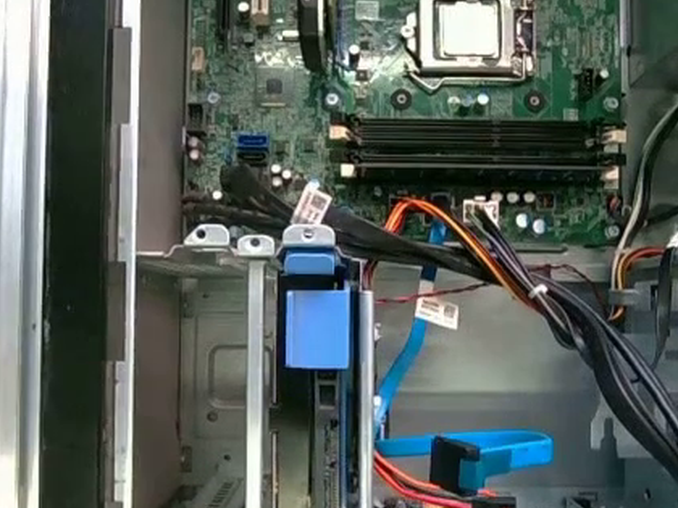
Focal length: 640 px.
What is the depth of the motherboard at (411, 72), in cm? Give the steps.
True size ≈ 24.3 cm
Edges: (191, 72), (622, 72)
Size in the image = 622 - 191 = 431 px
Depth = focal length × true size / size in the image = 640 × 24.3 / 431 = 36.1 cm
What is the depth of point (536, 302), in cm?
29.9
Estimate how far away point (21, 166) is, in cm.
37.5
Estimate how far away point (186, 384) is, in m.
0.364
